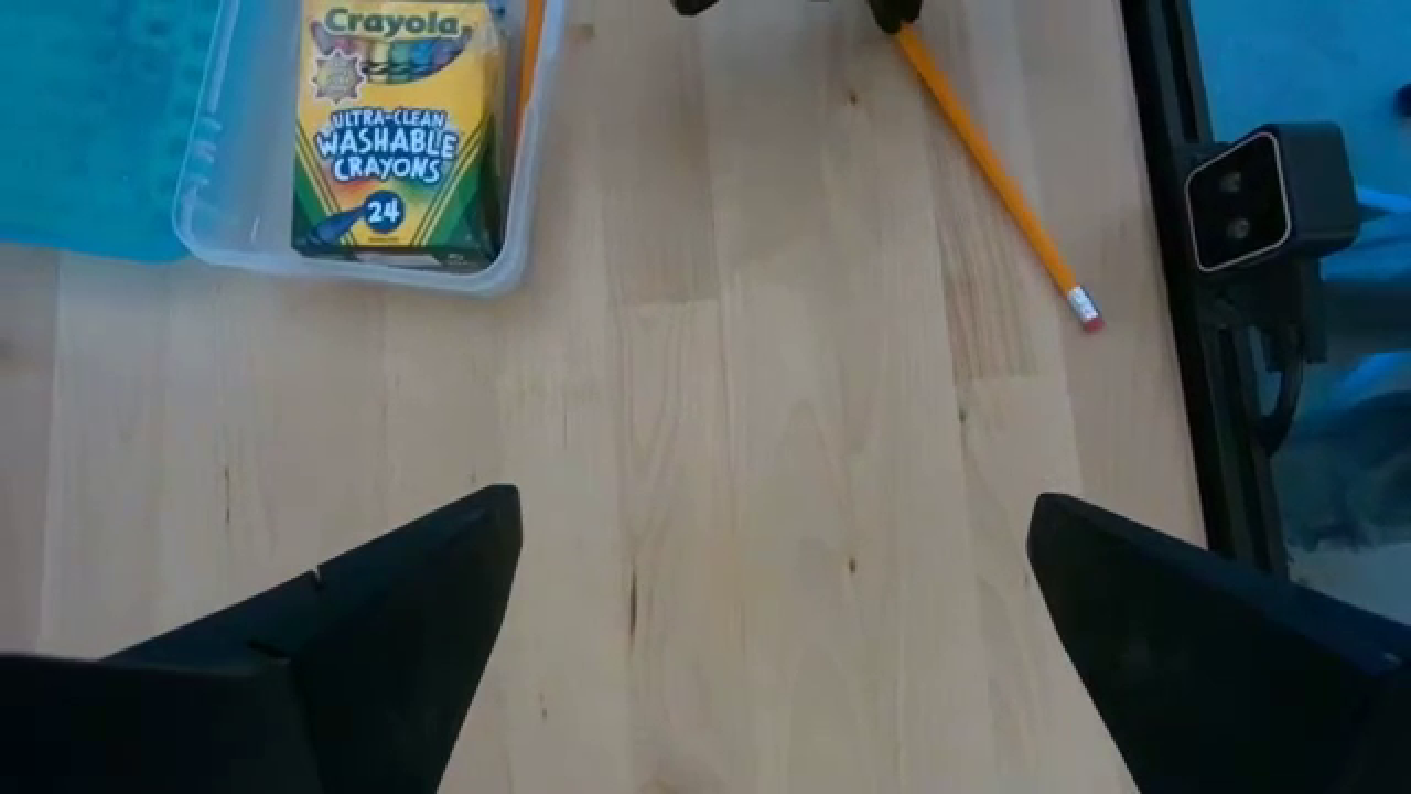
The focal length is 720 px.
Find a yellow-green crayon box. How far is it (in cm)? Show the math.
Location: (404, 58)
Opposite edges: (297, 130), (496, 135)
Size in the image = √((496 − 297)² + (135 − 130)²) = 199 px
Real size ≈ 7.4 cm
Distance from the camera = focal length × real size ÷ size in the image = 720 × 7.4 ÷ 199 = 26.8 cm
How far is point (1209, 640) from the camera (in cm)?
7.2
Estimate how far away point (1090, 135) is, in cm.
30.6
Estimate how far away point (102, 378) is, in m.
0.295
